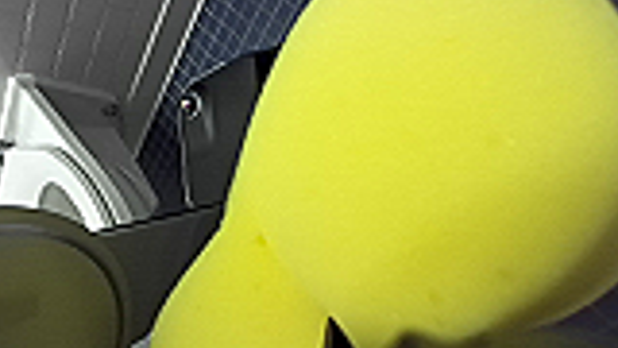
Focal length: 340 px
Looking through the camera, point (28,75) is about 86.2 cm away.
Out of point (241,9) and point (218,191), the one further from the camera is point (241,9).
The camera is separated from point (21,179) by 80.4 cm.
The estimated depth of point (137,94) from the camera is 109.7 cm.
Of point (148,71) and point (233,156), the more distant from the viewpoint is point (148,71).
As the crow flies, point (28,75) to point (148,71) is 31.2 cm.
